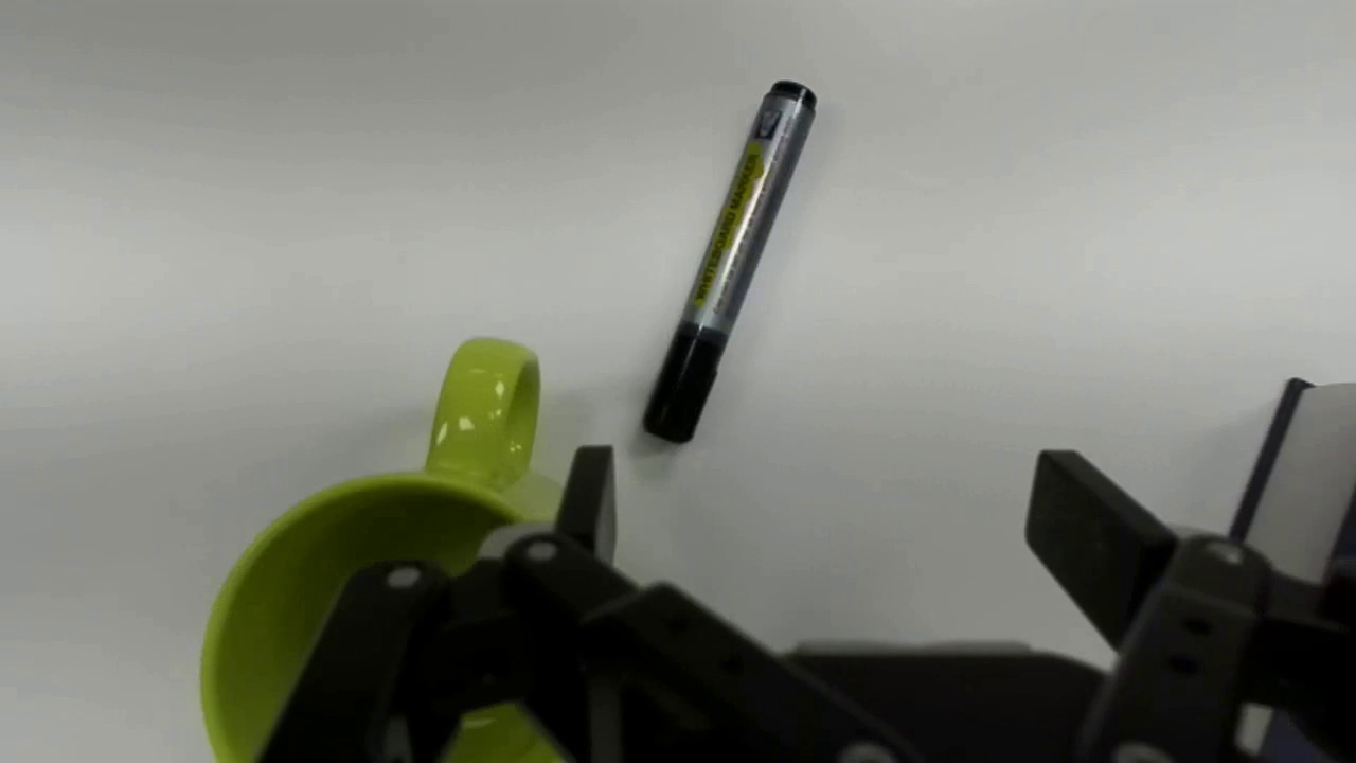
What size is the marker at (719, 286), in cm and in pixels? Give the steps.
Real size ≈ 12.9 cm
Endpoints: (662, 438), (797, 83)
Size in the image = √((797 - 662)² + (438 - 83)²) = 380 px
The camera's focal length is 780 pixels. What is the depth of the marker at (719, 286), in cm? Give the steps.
Depth = focal length × real size / size in the image = 780 × 12.9 / 380 = 26.5 cm
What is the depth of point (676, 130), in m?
0.27
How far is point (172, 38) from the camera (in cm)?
26.3
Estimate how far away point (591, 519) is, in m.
0.13
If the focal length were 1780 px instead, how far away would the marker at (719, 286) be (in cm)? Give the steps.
Depth = focal length × real size / size in the image = 1780 × 12.9 / 380 = 60.4 cm
